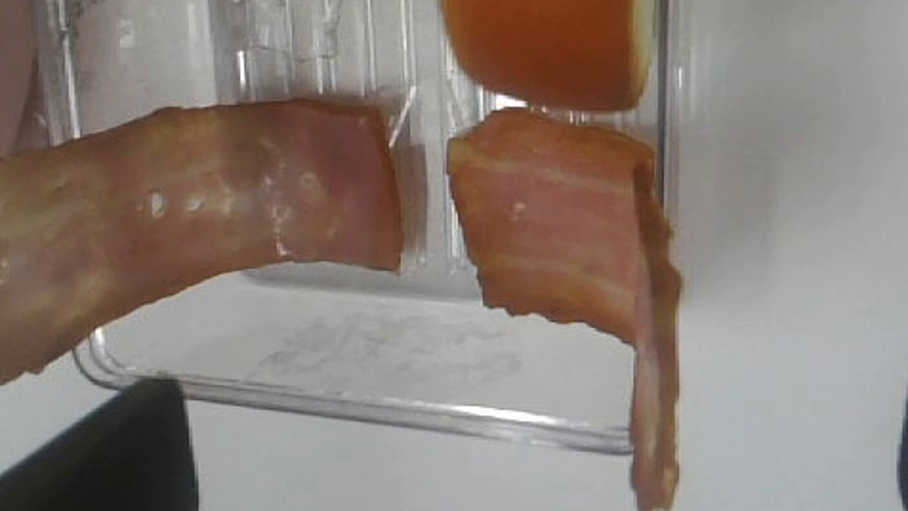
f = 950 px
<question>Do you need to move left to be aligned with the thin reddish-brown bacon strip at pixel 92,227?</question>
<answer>Yes</answer>
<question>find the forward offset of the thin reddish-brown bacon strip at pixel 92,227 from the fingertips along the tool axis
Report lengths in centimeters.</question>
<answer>Roughly 8.5 centimetres</answer>
